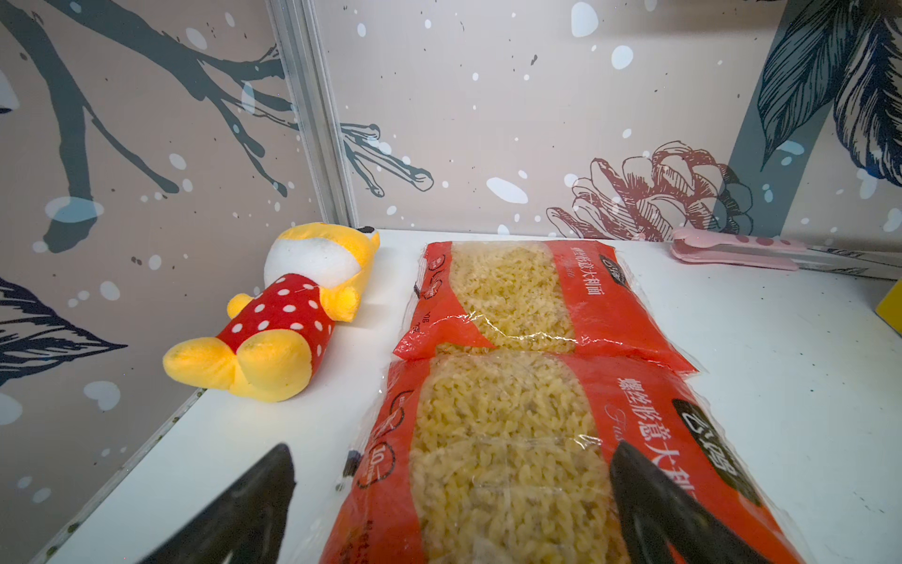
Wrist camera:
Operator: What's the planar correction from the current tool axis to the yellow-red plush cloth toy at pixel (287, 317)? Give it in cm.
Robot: You'd move 11.8 cm to the left and 4.5 cm down.
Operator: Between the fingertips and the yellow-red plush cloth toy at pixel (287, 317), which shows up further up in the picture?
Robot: In the picture, the yellow-red plush cloth toy at pixel (287, 317) appears further up.
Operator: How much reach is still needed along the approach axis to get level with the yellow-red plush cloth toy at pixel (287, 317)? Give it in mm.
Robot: 138 mm ahead.
